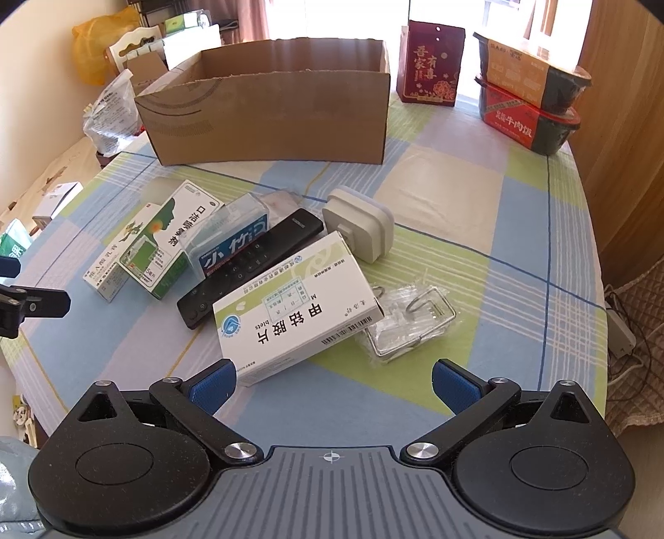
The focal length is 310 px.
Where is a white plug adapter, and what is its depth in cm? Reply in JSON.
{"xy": [361, 225], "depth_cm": 25.1}
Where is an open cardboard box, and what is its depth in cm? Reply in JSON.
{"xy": [270, 120], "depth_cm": 33.8}
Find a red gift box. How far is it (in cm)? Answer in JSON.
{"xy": [430, 68], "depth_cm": 42.6}
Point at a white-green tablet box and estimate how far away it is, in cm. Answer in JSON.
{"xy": [296, 319], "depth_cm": 21.3}
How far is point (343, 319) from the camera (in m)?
0.201
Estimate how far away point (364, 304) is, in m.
0.201
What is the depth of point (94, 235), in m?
0.335
